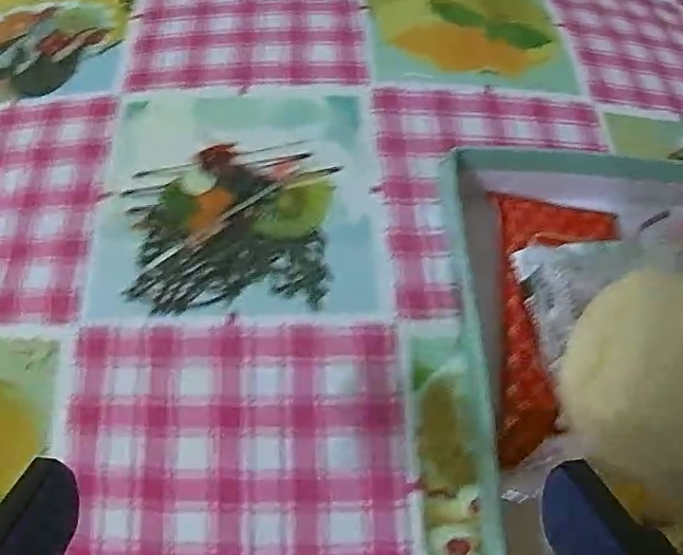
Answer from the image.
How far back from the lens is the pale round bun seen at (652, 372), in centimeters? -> 13.4 cm
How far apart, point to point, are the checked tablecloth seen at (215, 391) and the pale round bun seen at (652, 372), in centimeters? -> 14.5 cm
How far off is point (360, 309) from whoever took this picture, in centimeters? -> 22.3 cm
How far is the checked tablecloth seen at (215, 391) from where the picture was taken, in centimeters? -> 20.4 cm
